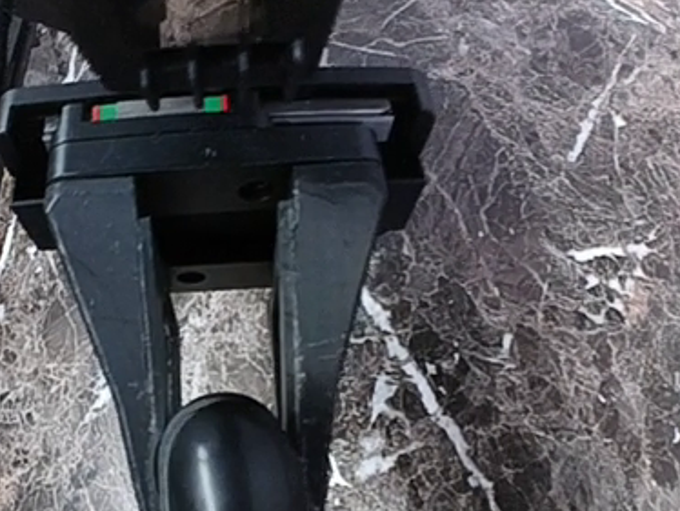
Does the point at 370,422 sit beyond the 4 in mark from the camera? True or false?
true
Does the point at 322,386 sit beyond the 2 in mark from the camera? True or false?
true
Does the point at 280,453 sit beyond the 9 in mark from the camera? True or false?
false
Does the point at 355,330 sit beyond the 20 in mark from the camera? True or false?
false
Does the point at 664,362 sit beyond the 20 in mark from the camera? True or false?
false
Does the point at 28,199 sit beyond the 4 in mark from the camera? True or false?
true
